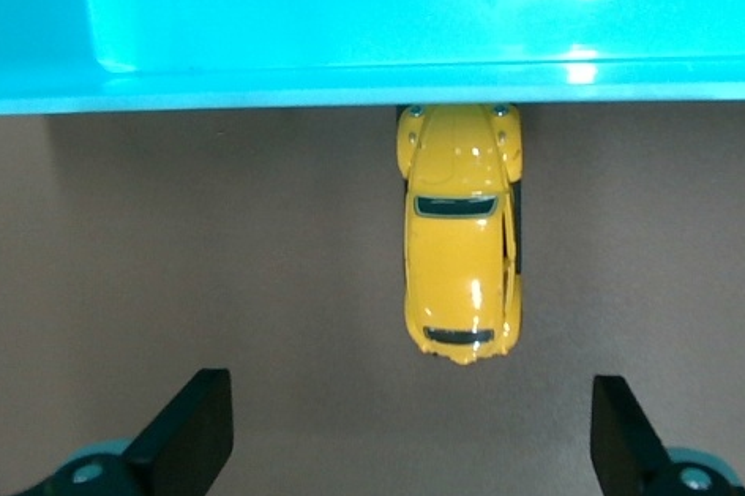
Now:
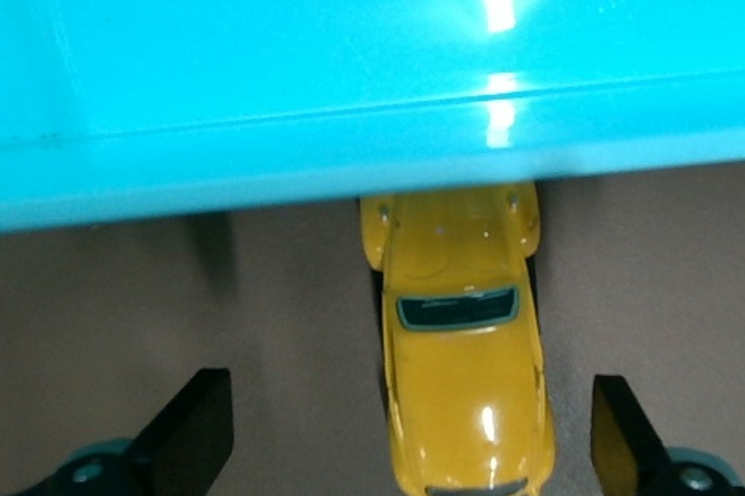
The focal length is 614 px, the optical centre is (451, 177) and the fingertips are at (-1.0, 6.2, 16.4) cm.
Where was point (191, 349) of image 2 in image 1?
[275, 223]
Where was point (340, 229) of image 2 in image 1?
[384, 152]
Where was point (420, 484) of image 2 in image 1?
[420, 319]
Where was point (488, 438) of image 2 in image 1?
[468, 294]
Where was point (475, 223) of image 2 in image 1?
[472, 149]
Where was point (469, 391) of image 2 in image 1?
[457, 261]
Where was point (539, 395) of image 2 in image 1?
[508, 271]
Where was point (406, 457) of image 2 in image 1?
[411, 300]
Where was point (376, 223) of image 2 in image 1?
[406, 145]
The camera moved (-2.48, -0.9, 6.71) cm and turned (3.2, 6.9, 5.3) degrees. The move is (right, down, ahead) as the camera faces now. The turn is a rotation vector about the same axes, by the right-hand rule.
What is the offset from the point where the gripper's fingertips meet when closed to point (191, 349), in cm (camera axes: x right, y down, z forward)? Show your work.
Match in image 1: (275, 223)
Lens distortion: small
Corrected for the turn = (275, 223) rotated by (-3.2, -6.9, -5.3) degrees = (197, 281)
Disparity in y = 281 − 349 = -68 px
Pixels from centre = 281 − 177 = 104 px
Depth = (focal length × move down − pixels from centre × move ahead) / disparity = (614 × (-0.9) − 104 × 6.71) / (-68) = (-552.6 − 697.84) / (-68) = -1250.44 / (-68) = 18.4 cm
Right of the camera = (x − centre x) × depth / focal length = (191 − 451) × 18.4 / 614 = -7.8 cm
Down from the camera = (y − centre y) × depth / focal length = (349 − 177) × 18.4 / 614 = 5.2 cm
Offset = (right, down, depth) − fingertips = (-7.8, 5.2, 18.4) − (-1.0, 6.2, 16.4) = (-6.8, -1.0, 2.0) cm
Between the fingers? no
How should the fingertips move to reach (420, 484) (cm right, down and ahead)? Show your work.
Match in image 1: (420, 319)
Lens distortion: small
Corrected for the turn = (420, 319) rotated by (-3.2, -6.9, -5.3) degrees = (359, 363)
Disparity in y = 363 − 484 = -121 px
Pixels from centre = 363 − 177 = 186 px
Depth = (focal length × move down − pixels from centre × move ahead) / disparity = (614 × (-0.9) − 186 × 6.71) / (-121) = (-552.6 − 1248.06) / (-121) = -1800.66 / (-121) = 14.9 cm
Right of the camera = (x − centre x) × depth / focal length = (420 − 451) × 14.9 / 614 = -0.8 cm
Down from the camera = (y − centre y) × depth / focal length = (484 − 177) × 14.9 / 614 = 7.5 cm
Offset = (right, down, depth) − fingertips = (-0.8, 7.5, 14.9) − (-1.0, 6.2, 16.4) = (0.2, 1.3, -1.5) cm
Between the fingers? maybe
